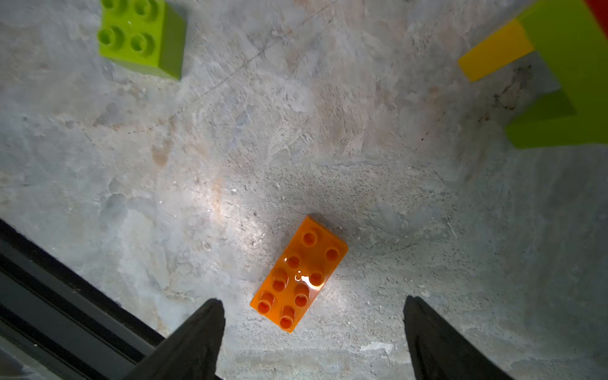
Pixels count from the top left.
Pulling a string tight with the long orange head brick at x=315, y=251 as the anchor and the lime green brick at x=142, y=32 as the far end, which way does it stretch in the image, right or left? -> left
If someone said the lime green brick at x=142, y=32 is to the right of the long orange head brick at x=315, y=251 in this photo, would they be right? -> no
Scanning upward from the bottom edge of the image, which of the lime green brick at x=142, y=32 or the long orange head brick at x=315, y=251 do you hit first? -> the long orange head brick
